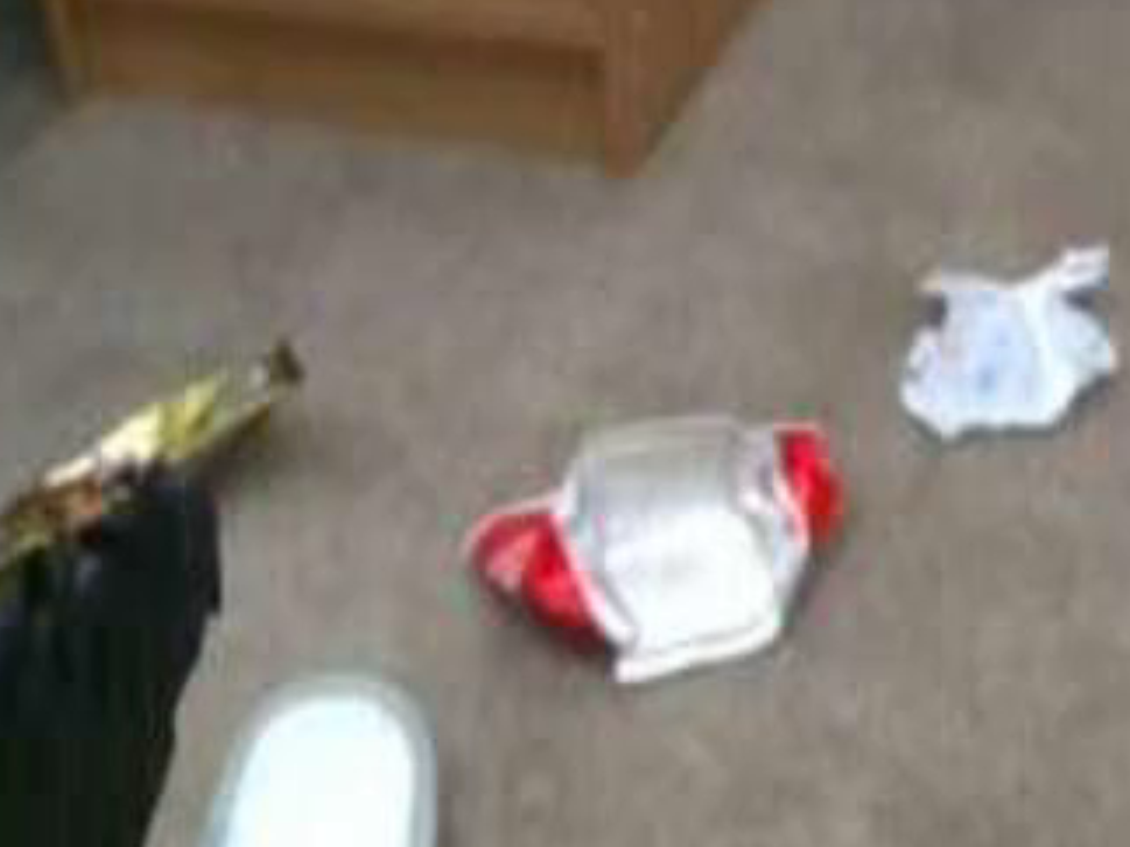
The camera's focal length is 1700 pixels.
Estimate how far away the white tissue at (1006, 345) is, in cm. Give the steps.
Physical size ≈ 9.8 cm
Edge pixels: (906, 357), (1107, 334)
Size in the image = √((1107 - 906)² + (357 - 334)²) = 202 px
Distance = focal length × physical size / size in the image = 1700 × 9.8 / 202 = 82.5 cm
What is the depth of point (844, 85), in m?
1.05
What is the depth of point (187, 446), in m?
0.78
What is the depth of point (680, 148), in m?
1.00
